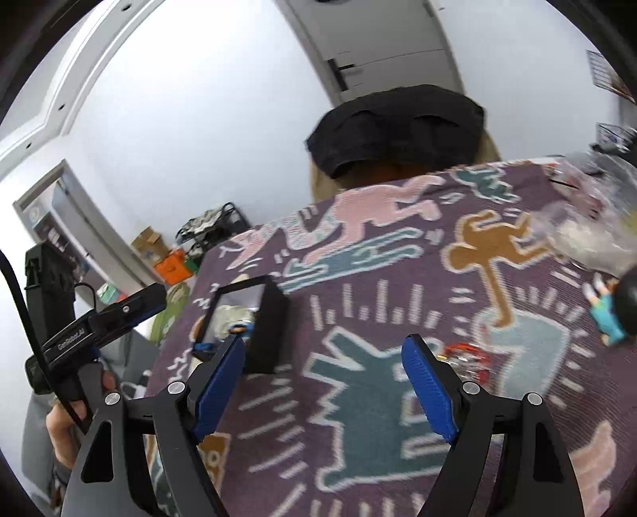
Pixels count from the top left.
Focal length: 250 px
range the spot at column 477, row 127 to the spot at column 240, row 393 (centimetres) = 71.0
the spot at column 407, row 299 observed depth (centimetres) = 27.2
the spot at column 170, row 155 distance from lens (centimetres) = 152.5
distance from camera to the spot at column 240, row 393 (centimetres) = 27.3
